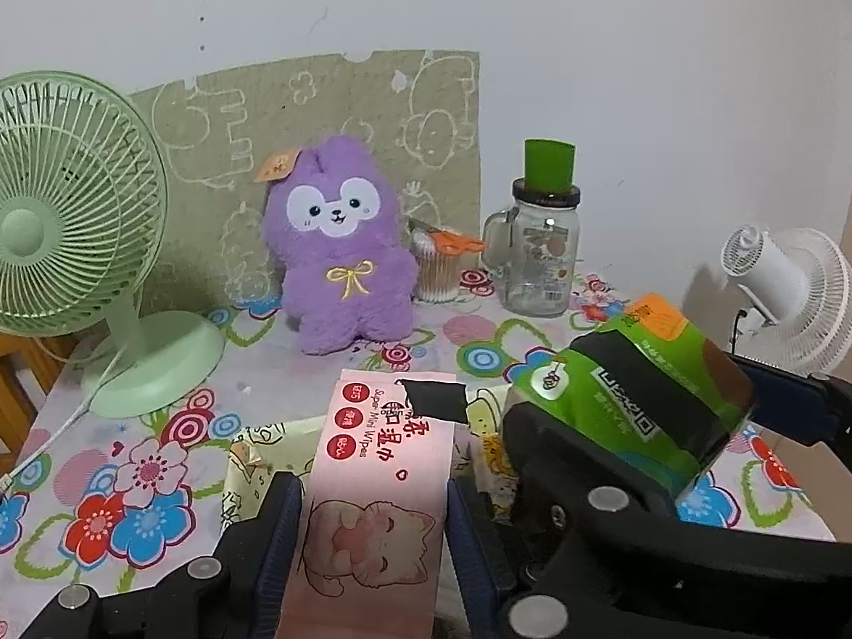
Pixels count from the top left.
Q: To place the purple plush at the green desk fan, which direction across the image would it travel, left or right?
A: Left
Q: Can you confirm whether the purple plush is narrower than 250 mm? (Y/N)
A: Y
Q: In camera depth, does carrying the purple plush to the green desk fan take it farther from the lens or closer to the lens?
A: Closer
